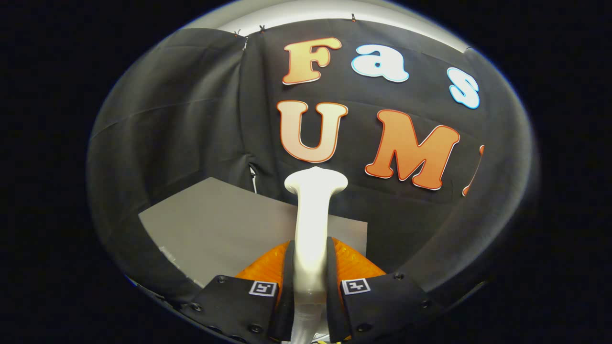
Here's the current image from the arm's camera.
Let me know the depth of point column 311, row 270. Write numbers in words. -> ten centimetres
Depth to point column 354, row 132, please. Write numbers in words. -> fifty-eight centimetres
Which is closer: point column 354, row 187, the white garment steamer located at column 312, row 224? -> the white garment steamer located at column 312, row 224
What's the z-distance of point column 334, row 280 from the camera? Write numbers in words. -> seven centimetres
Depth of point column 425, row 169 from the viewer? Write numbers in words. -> fifty-two centimetres
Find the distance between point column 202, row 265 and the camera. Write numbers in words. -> seventeen centimetres
